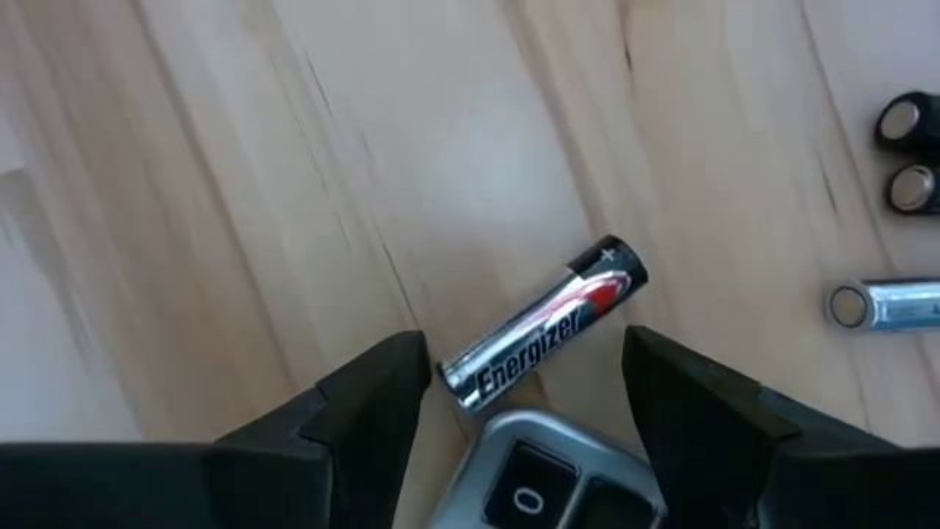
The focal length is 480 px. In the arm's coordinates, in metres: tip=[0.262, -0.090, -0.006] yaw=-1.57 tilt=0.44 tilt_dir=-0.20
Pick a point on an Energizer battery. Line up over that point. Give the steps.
Energizer battery: at (547, 337)
Where the gripper would land: (524, 347)
Gap right in the image ≈ 0.004 m
Gap up in the image ≈ 0.003 m
Image right, in the arm's axes = (cos(yaw), sin(yaw)) = (cos(-1.57), sin(-1.57)) = (0.001, -1.000)
Image up, in the arm's axes = (-sin(yaw), cos(yaw)) = (1.000, 0.001)
Move = gap right × image right + gap up × image up = 0.004 × (0.001, -1.000) + 0.003 × (1.000, 0.001) = (0.003, -0.004) m
Goal = tip + move = (0.262, -0.090) + (0.003, -0.004) = (0.265, -0.094) m
Length of the move = √(0.003² + (-0.004)²) = 0.005 m
Lined up before moving (within 0.02 m)? 0.005 < 0.02, so yes
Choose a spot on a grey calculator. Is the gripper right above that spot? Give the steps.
Grey calculator: at (536, 478)
Where the gripper would land: (524, 347)
Gap right in the image ≈ 0.001 m
Gap up in the image ≈ -0.025 m
Image right, in the arm's axes = (cos(yaw), sin(yaw)) = (cos(-1.57), sin(-1.57)) = (0.001, -1.000)
Image up, in the arm's axes = (-sin(yaw), cos(yaw)) = (1.000, 0.001)
Move = gap right × image right + gap up × image up = 0.001 × (0.001, -1.000) + (-0.025) × (1.000, 0.001) = (-0.025, -0.001) m
Goal = tip + move = (0.262, -0.090) + (-0.025, -0.001) = (0.237, -0.091) m
Length of the move = √((-0.025)² + (-0.001)²) = 0.025 m
Lined up (within 0.02 m)? 0.025 ≥ 0.02, so no
